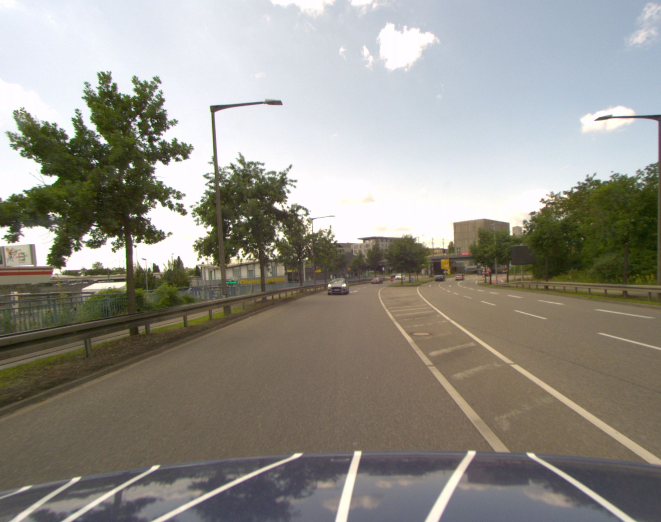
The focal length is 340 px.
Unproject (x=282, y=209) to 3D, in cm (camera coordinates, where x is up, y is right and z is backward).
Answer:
(315, -282, -2141)

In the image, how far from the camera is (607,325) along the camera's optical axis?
32.1 ft

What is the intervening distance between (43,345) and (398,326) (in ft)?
29.6

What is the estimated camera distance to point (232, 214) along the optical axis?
20466 mm

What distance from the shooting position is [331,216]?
128 feet

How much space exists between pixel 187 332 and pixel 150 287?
4709cm

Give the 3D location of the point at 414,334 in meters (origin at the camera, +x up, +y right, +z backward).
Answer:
(-2.20, 2.54, -9.72)

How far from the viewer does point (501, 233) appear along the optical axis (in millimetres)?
41423

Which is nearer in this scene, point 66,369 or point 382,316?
point 66,369

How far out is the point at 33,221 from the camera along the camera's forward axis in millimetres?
7029

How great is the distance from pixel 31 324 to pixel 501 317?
608 inches

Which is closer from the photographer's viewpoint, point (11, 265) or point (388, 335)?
point (388, 335)

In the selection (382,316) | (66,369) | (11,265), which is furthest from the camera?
(11,265)

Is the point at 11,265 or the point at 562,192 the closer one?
the point at 11,265

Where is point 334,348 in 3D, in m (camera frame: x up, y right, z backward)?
(-2.13, 0.14, -8.04)

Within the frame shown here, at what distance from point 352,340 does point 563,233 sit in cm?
2665

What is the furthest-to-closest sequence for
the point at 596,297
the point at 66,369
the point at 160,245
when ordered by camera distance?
the point at 596,297, the point at 160,245, the point at 66,369

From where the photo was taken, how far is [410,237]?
2644 inches

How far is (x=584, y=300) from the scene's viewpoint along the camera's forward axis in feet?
62.3

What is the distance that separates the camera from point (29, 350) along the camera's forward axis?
530 centimetres

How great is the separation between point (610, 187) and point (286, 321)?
17789 millimetres

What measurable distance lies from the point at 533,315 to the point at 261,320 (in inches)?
445

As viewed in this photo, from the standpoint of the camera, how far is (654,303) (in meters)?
14.5
